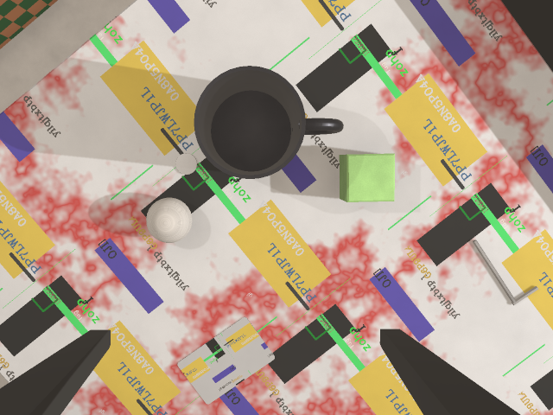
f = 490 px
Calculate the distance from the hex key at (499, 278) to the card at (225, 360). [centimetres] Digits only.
28.7
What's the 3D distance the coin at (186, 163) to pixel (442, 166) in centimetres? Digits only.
25.2
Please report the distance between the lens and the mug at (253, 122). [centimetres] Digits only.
47.5
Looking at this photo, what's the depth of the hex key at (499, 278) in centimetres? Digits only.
50.1
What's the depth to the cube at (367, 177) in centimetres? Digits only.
44.6
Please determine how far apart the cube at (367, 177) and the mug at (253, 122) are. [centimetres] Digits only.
12.1
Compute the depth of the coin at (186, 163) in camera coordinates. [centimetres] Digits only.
47.8
